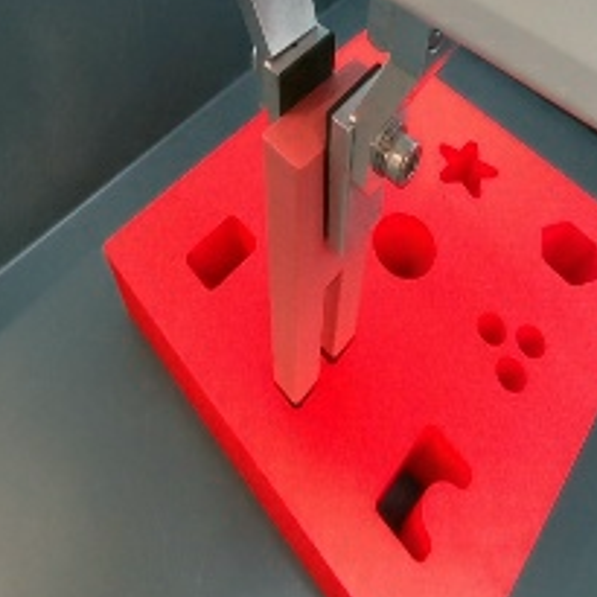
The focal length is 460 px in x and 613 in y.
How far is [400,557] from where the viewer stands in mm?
185

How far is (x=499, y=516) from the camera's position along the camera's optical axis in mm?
192

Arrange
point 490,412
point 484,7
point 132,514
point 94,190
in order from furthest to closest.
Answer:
point 94,190 > point 132,514 > point 490,412 > point 484,7

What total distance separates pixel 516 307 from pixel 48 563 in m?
0.26

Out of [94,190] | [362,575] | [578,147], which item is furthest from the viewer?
[578,147]

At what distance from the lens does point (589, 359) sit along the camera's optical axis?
0.23 m

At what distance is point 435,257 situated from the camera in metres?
0.25

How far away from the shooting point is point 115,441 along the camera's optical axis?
252mm

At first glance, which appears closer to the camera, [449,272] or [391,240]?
[449,272]

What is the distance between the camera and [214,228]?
0.25 metres

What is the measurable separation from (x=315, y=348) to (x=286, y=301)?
0.03 metres

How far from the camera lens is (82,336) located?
27.9 centimetres

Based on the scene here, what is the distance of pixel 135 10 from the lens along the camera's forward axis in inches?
11.96

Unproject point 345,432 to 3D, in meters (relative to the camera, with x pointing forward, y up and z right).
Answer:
(0.206, -0.046, 0.021)

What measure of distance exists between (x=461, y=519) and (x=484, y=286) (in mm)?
96

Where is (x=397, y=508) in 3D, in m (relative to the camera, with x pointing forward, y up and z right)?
(0.238, -0.083, 0.052)

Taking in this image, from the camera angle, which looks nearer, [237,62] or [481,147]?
[481,147]

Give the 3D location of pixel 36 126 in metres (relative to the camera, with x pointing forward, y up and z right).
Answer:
(0.284, 0.081, -0.165)

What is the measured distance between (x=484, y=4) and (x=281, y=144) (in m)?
0.06

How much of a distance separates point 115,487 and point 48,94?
186mm

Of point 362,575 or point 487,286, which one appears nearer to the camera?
point 362,575

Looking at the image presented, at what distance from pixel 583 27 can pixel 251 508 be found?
219mm

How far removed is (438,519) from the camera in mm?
191
